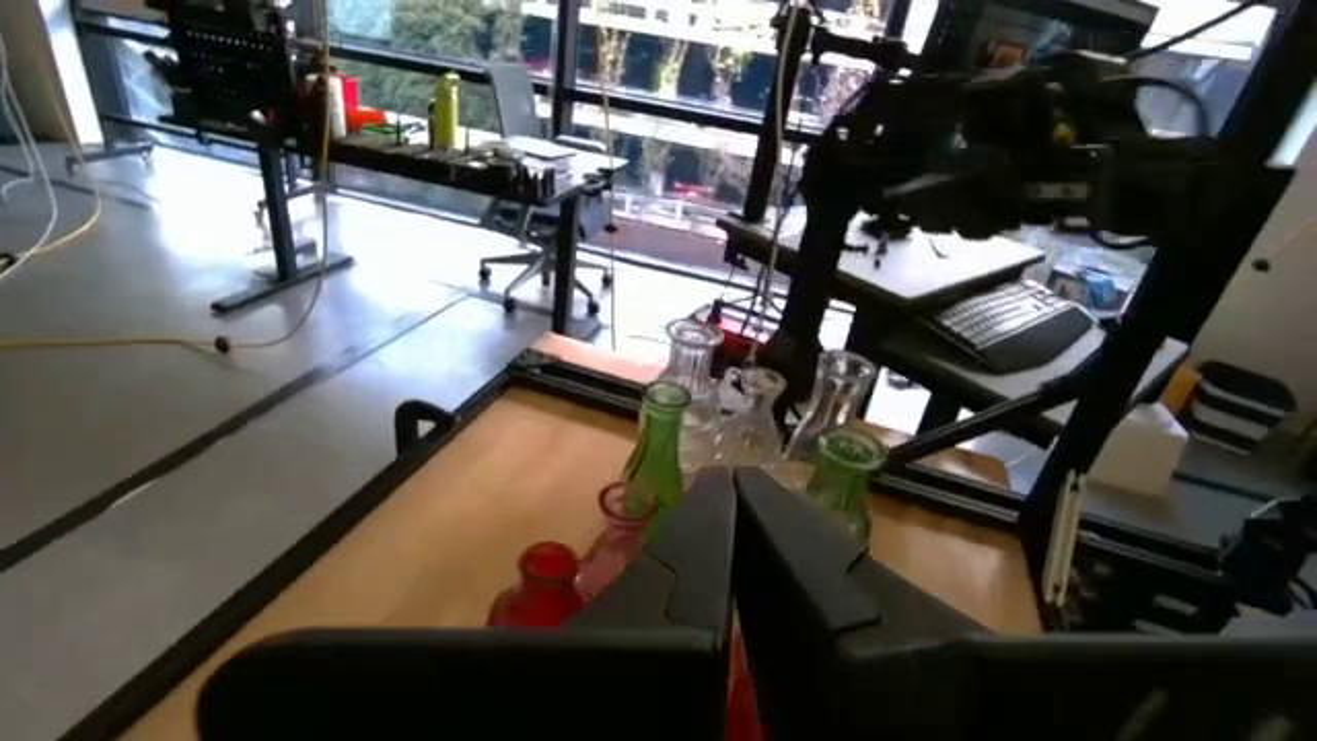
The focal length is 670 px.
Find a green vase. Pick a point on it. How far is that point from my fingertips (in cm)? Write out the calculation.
Where the fingertips would meet: pixel (726, 494), depth ≈ 11.0 cm
Green vase: pixel (848, 460), depth ≈ 49.0 cm
Ahead = object depth - fingertip depth = 49.0 - 11.0 = 38.0 cm
Right of the fingertips ≈ 12.5 cm
Down from the fingertips ≈ 4.1 cm
Distance = √(ahead² + right² + down²) = √(38.0² + 12.5² + 4.1²) = 40.2 cm
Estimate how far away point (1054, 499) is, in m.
0.790
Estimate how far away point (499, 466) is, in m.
0.817
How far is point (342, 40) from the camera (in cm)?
369.0
